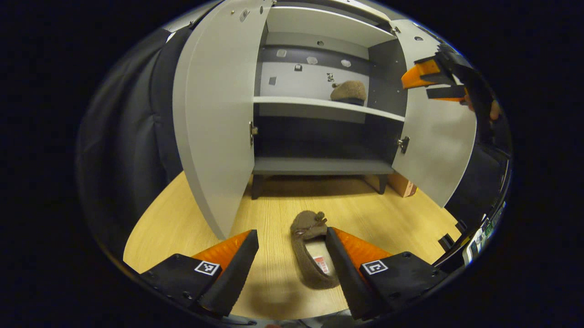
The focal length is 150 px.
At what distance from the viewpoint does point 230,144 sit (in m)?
0.206

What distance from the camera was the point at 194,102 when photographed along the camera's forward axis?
0.308ft

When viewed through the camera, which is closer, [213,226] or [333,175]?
[213,226]

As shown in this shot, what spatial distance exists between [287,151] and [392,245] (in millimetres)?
485

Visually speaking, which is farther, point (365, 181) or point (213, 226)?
point (365, 181)

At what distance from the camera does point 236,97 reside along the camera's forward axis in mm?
201

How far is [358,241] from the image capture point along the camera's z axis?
106 millimetres

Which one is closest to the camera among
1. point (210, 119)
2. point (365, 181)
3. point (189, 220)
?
point (210, 119)

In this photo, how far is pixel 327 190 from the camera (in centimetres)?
49.7

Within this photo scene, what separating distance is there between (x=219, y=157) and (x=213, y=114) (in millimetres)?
62

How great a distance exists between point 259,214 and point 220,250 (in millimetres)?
290

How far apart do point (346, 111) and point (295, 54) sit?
409 millimetres

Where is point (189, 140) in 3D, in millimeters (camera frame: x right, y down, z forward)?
(-86, -23, 98)

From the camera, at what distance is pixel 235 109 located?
0.209 metres

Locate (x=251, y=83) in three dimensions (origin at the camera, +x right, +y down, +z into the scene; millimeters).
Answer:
(-92, -210, 277)

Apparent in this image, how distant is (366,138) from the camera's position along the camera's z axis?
65.1cm

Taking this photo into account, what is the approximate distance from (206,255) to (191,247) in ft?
0.880

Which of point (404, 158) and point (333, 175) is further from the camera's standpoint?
point (333, 175)

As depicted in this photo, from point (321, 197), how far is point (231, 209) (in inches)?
12.51

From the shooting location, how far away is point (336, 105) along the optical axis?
1.128 feet

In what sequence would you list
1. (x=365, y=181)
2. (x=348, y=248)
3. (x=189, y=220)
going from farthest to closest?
(x=365, y=181) > (x=189, y=220) > (x=348, y=248)

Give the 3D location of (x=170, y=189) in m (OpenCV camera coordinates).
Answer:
(-0.461, 0.109, 0.403)

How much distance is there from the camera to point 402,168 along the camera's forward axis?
0.405m
